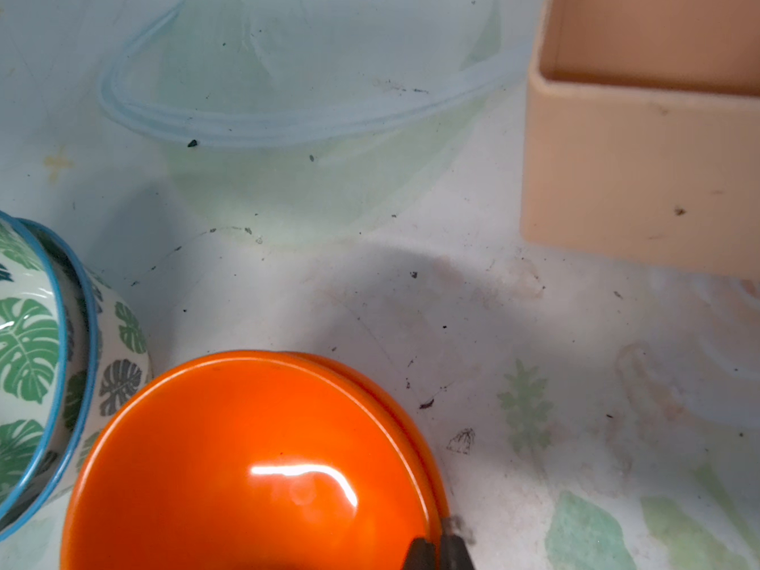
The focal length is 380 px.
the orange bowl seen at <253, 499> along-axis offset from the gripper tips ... 30 mm
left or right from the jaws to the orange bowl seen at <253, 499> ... Left
